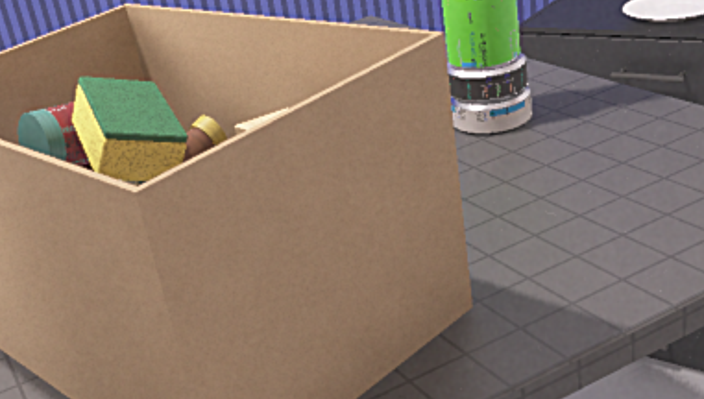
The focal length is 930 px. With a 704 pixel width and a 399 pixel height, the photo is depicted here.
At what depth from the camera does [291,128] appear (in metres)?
0.549

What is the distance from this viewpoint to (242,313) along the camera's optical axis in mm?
552

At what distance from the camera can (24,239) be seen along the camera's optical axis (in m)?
0.616

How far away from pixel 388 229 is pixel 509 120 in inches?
16.16

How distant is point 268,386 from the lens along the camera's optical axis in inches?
22.91

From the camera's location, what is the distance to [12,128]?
813 millimetres

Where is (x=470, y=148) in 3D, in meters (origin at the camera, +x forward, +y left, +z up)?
(0.996, -0.122, 0.053)

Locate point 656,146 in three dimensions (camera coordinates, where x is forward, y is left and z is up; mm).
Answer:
(937, -289, 50)

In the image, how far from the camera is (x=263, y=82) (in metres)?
0.783

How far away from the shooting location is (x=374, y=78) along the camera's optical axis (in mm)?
594

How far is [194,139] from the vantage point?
2.404ft

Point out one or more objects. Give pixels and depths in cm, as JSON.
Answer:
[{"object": "sponge", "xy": [128, 128], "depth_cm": 63.5}, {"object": "can", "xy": [492, 115], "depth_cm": 100.4}]
